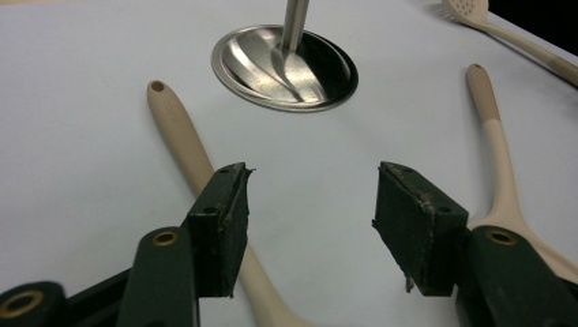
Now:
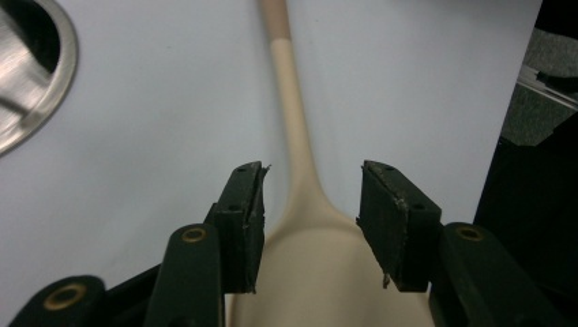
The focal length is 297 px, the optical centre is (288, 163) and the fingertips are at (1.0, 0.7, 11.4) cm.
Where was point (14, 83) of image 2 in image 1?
[302, 87]
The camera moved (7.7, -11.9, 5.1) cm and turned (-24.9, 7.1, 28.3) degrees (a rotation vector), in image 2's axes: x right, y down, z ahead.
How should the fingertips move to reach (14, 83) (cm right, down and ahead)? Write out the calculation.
In image 1: (302, 87)
Lens distortion: small
Without the rotation = (302, 87) rotated by (24.9, -7.1, -28.3) degrees = (180, -62)
Shift in x = 180 - 14 = 166 px
Pixels from centre = 180 - 288 = -108 px
Depth = (focal length * move right - pixels from centre * move ahead) / shift = (297 * 7.7 - (-108) * 5.1) / 166 = (2286.9 - (-550.8)) / 166 = 2837.7 / 166 = 17.1 cm
Right of the camera: about -16.0 cm
Down from the camera: about -4.7 cm
Offset = (right, down, depth) - fingertips = (-16.0, -4.7, 17.1) - (1.0, 0.7, 11.4) = (-17.0, -5.4, 5.7) cm
Between the fingers? no
